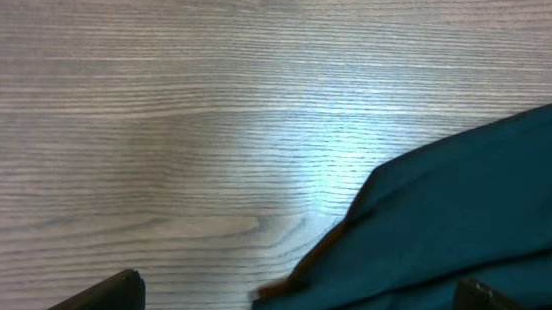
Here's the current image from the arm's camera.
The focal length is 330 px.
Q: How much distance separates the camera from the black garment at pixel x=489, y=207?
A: 298 mm
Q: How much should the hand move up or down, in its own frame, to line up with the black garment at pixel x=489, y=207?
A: 87 mm down
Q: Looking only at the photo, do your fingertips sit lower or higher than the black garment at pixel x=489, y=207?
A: lower
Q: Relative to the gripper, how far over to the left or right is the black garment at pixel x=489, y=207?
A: 175 mm right
